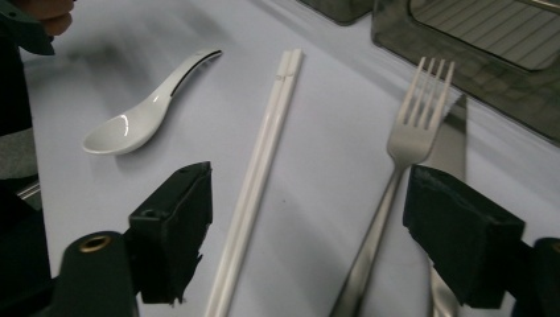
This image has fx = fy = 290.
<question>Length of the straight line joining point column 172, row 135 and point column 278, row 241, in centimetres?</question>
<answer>11.4 centimetres</answer>
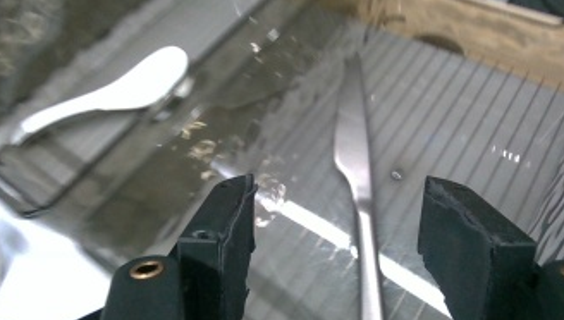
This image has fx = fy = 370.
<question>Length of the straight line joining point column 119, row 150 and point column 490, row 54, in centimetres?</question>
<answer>24.1 centimetres</answer>
